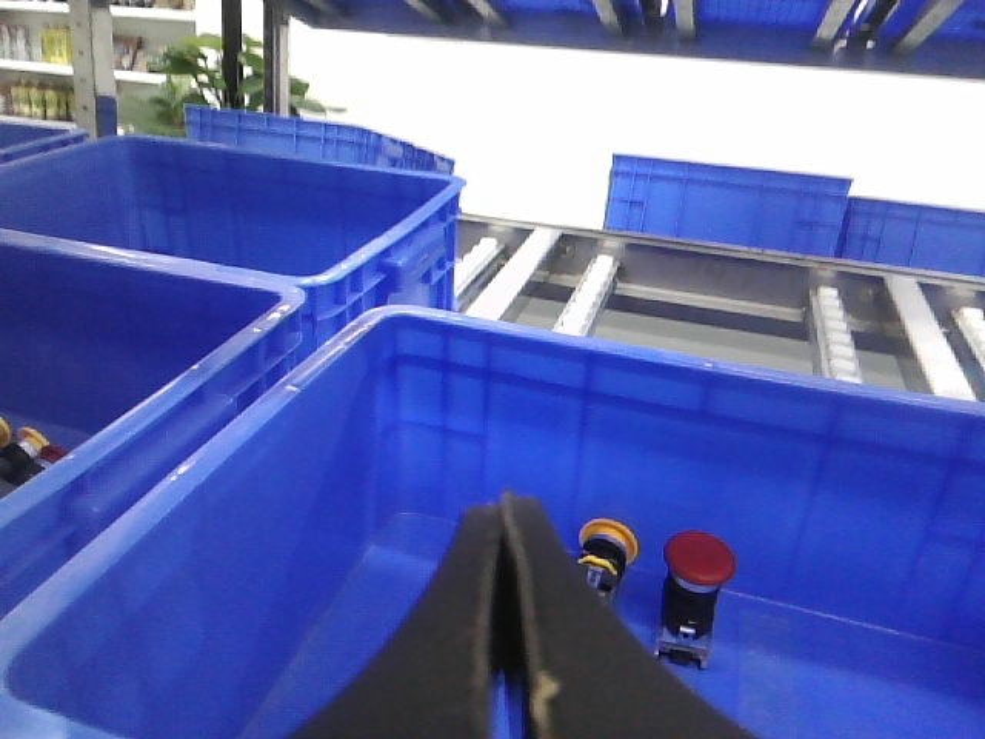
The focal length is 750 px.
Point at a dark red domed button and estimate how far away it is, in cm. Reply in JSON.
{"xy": [699, 558], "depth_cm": 40.0}
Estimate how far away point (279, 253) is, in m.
0.825
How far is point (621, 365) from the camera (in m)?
0.427
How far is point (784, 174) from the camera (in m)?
1.083
